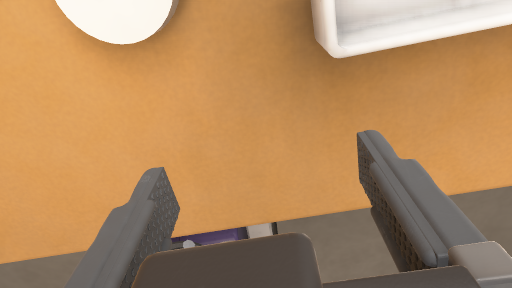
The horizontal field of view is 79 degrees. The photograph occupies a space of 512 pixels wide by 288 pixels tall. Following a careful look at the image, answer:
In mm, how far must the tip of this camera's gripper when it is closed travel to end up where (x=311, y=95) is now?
146

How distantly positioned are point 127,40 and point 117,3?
2.6cm

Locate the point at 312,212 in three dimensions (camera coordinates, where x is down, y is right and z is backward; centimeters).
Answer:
(7.6, 6.3, -34.6)

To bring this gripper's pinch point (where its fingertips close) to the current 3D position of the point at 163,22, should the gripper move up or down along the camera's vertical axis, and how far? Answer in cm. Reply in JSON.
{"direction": "up", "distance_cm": 10.6}

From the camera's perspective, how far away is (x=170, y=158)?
12.36 inches

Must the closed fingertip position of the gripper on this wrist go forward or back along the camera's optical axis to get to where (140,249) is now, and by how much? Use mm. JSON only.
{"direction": "back", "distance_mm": 38}

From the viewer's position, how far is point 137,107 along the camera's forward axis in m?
0.288

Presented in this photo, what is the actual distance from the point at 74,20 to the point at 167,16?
7.0 cm

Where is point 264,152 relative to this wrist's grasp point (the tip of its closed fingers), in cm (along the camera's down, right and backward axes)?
(-0.6, 0.5, -15.3)

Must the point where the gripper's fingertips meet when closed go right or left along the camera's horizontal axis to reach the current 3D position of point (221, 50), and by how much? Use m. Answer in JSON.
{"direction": "left", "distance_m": 0.033}

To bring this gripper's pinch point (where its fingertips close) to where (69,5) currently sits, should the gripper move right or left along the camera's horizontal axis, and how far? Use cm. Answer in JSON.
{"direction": "left", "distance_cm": 13.9}

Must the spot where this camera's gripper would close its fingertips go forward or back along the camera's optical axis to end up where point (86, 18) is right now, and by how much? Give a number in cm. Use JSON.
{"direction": "forward", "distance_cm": 7.3}

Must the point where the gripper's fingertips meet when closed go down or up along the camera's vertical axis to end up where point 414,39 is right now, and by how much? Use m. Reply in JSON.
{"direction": "up", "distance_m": 0.084}

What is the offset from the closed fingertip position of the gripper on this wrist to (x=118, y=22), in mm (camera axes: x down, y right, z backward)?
(-105, -105, -73)

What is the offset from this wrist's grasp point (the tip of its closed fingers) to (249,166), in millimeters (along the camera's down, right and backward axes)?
(8, -10, -161)

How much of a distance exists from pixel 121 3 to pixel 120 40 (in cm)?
2.7

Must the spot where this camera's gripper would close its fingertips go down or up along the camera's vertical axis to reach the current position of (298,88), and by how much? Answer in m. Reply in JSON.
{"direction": "up", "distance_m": 0.065}

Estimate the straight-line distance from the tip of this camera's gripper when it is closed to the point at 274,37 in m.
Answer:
0.145

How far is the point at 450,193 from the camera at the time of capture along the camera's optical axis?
1.098 feet

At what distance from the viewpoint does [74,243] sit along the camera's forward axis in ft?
1.212
